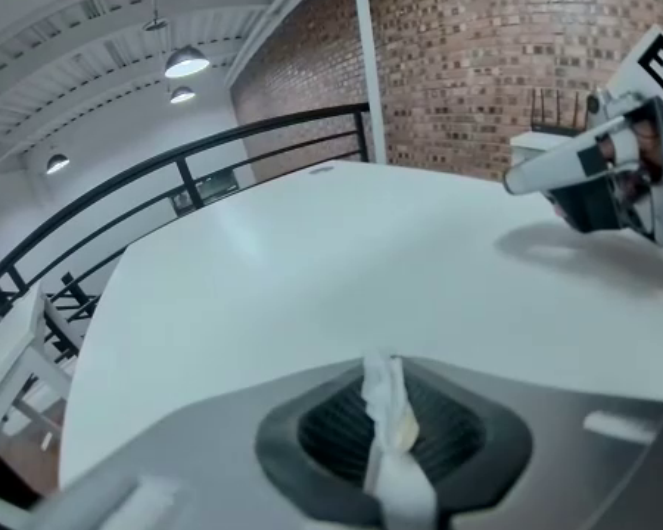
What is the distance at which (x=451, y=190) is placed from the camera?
0.280m

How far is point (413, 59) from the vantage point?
114.2 cm

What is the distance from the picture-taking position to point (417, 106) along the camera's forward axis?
134.5 cm

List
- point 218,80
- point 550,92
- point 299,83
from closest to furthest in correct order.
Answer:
point 550,92 → point 299,83 → point 218,80

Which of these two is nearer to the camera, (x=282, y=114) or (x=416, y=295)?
(x=416, y=295)

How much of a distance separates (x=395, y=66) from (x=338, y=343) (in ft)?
6.522

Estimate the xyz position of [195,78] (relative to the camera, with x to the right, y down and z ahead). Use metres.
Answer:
(-3.396, -4.211, 3.970)

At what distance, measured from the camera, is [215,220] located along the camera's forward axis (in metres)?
0.414

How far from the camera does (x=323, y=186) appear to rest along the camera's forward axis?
428mm

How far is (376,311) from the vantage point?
0.151 m

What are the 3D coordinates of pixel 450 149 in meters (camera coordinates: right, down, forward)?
(0.836, -0.845, 1.336)

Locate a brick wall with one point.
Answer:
[516,24]

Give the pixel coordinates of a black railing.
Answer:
(161,193)

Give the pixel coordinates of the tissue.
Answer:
(386,407)

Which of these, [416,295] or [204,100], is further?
[204,100]

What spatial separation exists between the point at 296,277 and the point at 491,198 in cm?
26.1

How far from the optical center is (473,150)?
1.199 meters

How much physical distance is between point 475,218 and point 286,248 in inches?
8.50

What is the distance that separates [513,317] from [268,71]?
4.070m

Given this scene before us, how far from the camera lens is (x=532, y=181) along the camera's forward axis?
111 mm
